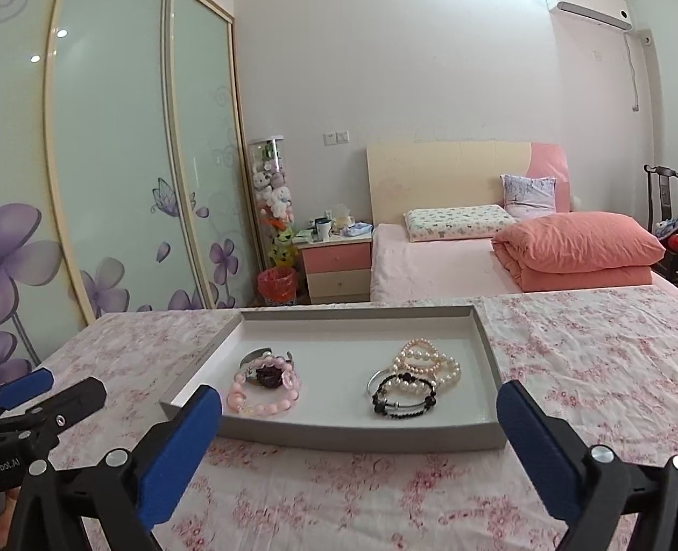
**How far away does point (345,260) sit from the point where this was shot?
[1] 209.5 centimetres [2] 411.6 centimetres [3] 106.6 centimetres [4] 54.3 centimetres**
1

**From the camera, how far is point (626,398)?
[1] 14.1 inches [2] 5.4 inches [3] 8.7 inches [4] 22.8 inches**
3

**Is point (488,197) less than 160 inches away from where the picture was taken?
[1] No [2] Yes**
2

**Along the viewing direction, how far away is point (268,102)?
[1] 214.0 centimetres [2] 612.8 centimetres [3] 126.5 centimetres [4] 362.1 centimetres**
1

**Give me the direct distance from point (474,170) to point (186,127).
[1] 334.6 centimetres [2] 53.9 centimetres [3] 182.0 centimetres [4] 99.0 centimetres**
3

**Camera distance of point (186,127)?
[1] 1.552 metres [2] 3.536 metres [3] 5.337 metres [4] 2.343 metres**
1

